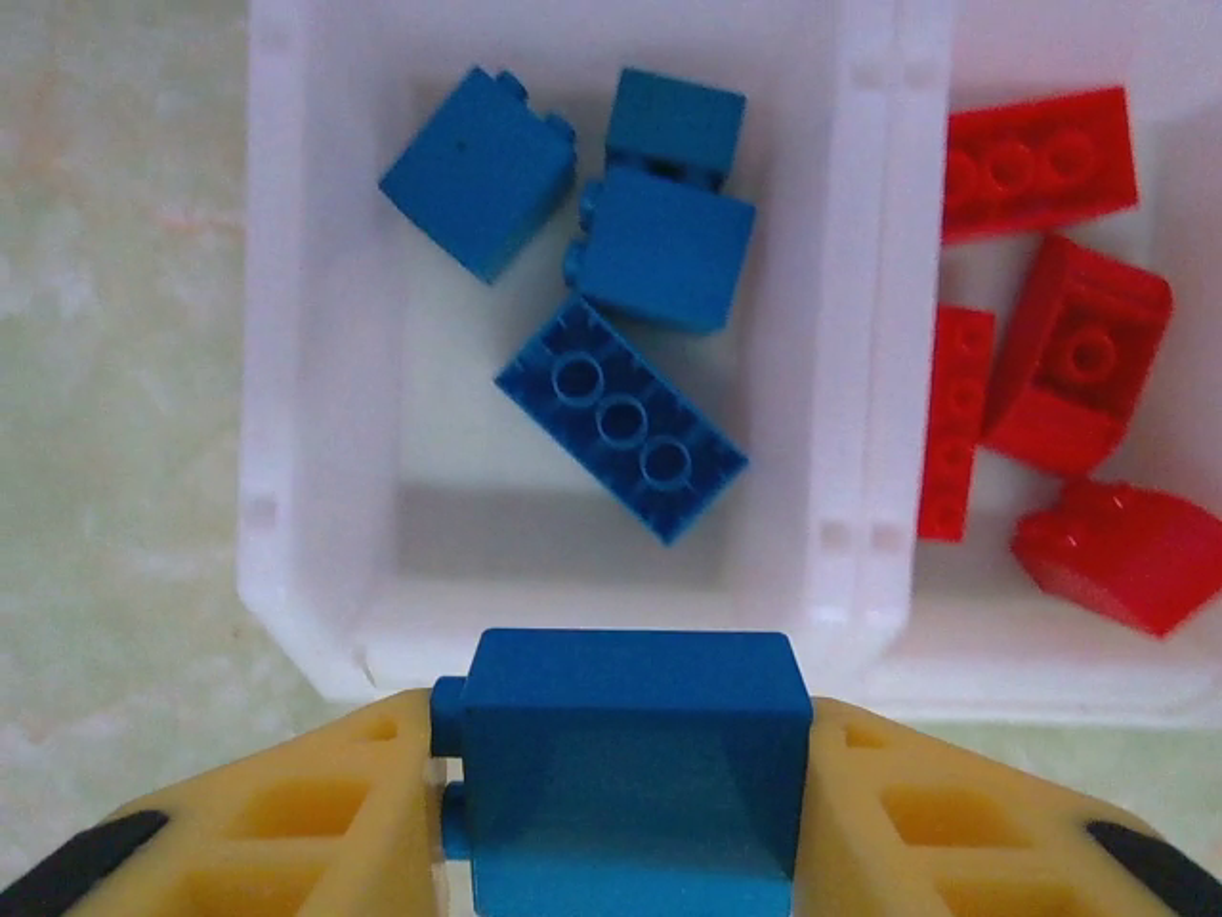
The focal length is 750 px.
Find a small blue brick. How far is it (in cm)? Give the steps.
Position in the image: (673, 128)
Endpoints: (611, 115), (735, 143)
Apparent size = √((735 − 611)² + (143 − 115)²) = 127 px
True size ≈ 3.1 cm
Distance = focal length × true size ÷ apparent size = 750 × 3.1 ÷ 127 = 18.3 cm
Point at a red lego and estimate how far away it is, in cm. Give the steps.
Position in the image: (1045, 163)
Endpoints: (1024, 104), (1044, 228)
Apparent size = √((1044 − 1024)² + (228 − 104)²) = 126 px
True size ≈ 3.2 cm
Distance = focal length × true size ÷ apparent size = 750 × 3.2 ÷ 126 = 19.0 cm
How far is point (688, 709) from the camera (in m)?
0.08
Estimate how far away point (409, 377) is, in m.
0.22
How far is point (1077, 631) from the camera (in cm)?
20.1
